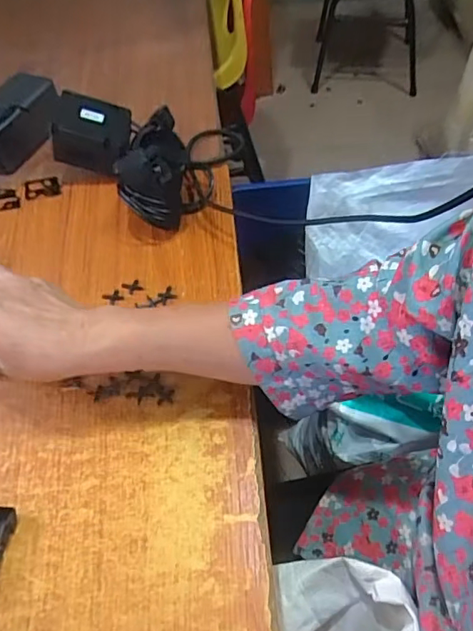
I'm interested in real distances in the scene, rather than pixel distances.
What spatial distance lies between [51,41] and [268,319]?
2.579 ft

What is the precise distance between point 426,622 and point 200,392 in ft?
0.865

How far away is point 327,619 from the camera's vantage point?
0.397m

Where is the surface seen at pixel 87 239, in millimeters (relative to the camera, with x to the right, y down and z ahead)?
(-162, -78, 615)

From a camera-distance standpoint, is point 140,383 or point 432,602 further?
point 140,383

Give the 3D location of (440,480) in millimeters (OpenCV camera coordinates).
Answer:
(133, 108, 305)

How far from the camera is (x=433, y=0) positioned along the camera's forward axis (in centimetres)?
238.9

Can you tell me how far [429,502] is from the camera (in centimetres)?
40.6

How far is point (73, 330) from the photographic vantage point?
0.398 meters

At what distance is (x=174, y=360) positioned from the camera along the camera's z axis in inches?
15.89

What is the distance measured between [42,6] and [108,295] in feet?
2.324

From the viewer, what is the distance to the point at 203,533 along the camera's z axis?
37.6 cm

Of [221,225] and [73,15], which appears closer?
[221,225]

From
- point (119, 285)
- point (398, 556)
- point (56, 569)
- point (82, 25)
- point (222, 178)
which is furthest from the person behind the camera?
point (82, 25)

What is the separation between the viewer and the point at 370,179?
26.26 inches

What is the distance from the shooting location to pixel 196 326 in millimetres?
399

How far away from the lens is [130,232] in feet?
1.997

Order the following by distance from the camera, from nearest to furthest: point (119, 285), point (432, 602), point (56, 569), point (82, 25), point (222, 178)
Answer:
point (432, 602)
point (56, 569)
point (119, 285)
point (222, 178)
point (82, 25)

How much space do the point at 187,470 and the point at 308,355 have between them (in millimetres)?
141

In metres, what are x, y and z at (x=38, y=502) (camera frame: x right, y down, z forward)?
(-0.159, 0.153, 0.412)

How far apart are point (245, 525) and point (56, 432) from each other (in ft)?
0.619

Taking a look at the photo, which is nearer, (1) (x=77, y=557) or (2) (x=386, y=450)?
(1) (x=77, y=557)

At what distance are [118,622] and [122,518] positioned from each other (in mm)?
76
